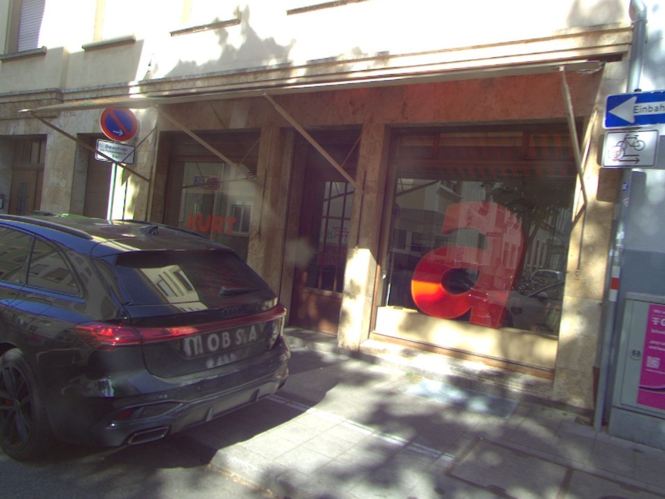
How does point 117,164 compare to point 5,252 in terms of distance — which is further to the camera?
point 117,164

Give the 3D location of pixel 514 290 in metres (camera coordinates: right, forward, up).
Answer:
(2.09, 5.48, -0.46)

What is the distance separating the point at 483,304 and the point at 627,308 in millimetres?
1593

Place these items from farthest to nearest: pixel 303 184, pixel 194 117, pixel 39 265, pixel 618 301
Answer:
pixel 194 117
pixel 303 184
pixel 618 301
pixel 39 265

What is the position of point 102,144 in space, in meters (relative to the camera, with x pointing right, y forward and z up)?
(-4.55, 9.93, 2.00)

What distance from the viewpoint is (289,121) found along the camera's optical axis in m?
4.73

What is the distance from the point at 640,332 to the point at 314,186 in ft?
15.2

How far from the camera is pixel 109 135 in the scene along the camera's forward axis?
8.35 meters

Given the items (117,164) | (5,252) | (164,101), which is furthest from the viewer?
(117,164)

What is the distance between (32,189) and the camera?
444 inches

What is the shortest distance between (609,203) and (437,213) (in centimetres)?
665

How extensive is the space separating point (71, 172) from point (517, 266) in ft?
28.0

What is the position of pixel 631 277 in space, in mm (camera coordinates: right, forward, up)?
(2754, 4357, -246)

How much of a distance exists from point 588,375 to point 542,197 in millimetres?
6064

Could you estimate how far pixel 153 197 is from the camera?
836cm

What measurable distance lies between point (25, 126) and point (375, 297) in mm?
9003

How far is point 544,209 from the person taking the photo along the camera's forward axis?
9.83m

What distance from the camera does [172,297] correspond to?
10.2 ft

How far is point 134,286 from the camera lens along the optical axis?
9.92ft

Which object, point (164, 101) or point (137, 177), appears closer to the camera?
point (164, 101)

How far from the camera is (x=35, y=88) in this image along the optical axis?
1048cm

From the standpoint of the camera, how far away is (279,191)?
6.95m

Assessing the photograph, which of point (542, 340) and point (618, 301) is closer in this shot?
point (618, 301)
